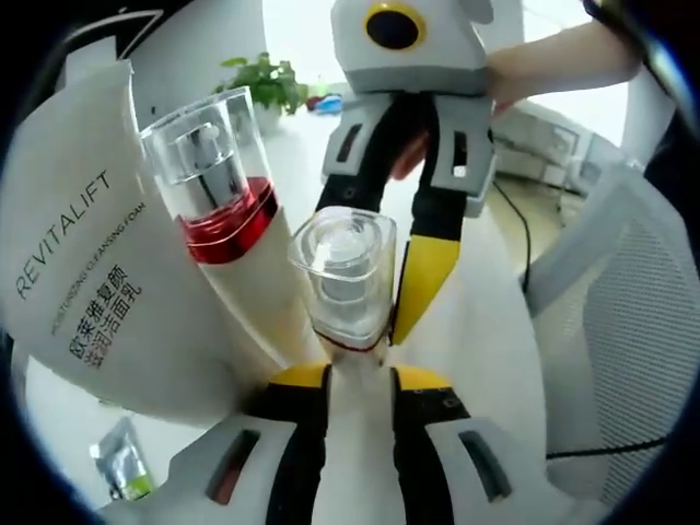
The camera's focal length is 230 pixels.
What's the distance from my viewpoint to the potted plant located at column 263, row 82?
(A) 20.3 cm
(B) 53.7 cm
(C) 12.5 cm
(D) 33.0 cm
(B) 53.7 cm

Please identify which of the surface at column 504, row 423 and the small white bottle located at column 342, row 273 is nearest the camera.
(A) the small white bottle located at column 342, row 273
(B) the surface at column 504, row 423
(A) the small white bottle located at column 342, row 273

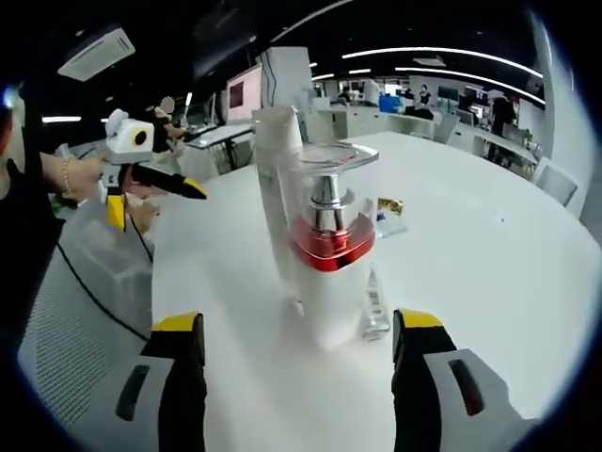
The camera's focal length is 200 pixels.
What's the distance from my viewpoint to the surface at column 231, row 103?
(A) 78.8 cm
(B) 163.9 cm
(A) 78.8 cm

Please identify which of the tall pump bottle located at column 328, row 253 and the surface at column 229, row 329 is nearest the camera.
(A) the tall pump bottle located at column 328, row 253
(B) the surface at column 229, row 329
(A) the tall pump bottle located at column 328, row 253

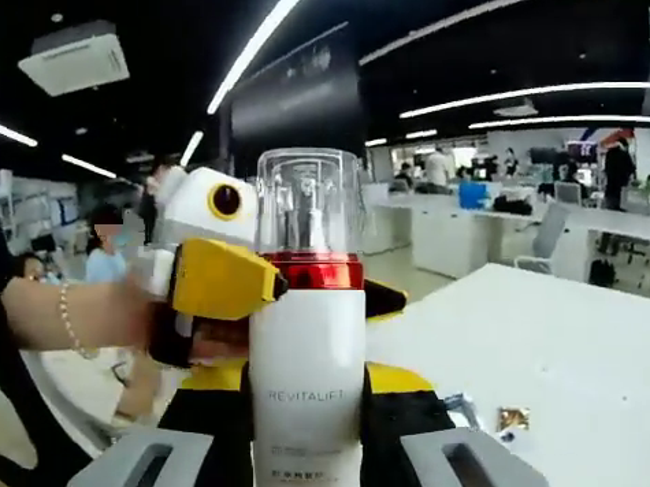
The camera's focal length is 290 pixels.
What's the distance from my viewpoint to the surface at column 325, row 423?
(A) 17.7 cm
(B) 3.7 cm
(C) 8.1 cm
(C) 8.1 cm

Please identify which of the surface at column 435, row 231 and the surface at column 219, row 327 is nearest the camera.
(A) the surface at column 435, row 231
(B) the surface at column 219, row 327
(B) the surface at column 219, row 327

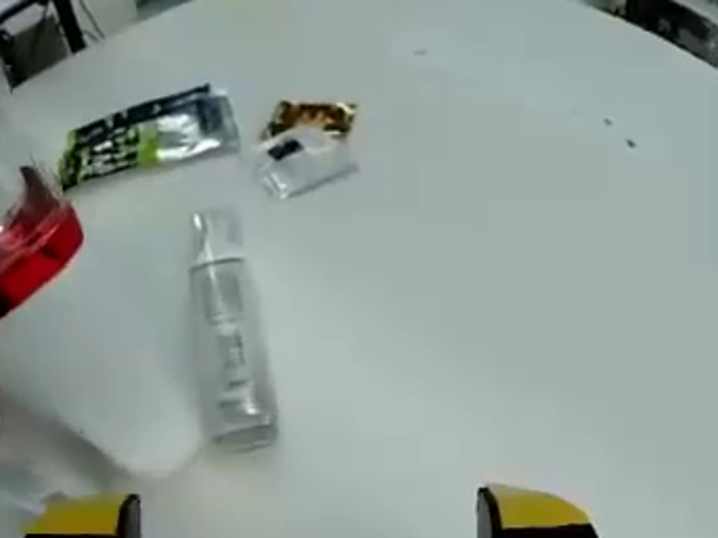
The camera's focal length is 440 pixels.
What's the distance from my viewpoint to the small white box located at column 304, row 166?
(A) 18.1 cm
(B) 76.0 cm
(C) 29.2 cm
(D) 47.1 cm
(C) 29.2 cm

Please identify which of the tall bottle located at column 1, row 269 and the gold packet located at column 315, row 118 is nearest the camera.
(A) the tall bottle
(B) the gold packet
(A) the tall bottle

